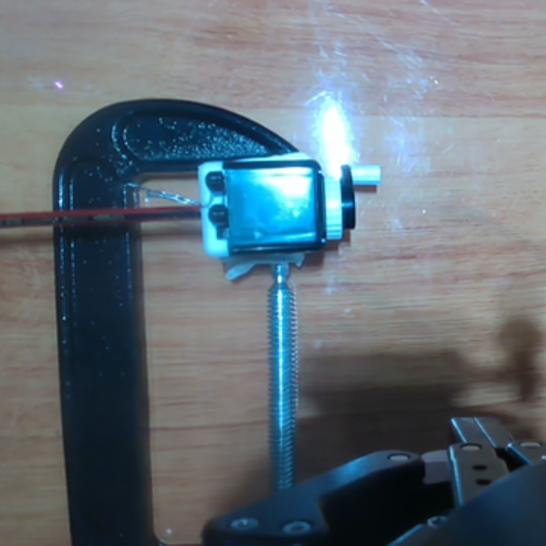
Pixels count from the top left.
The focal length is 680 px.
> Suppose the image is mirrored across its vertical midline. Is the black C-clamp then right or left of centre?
right
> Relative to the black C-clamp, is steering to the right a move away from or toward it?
away from
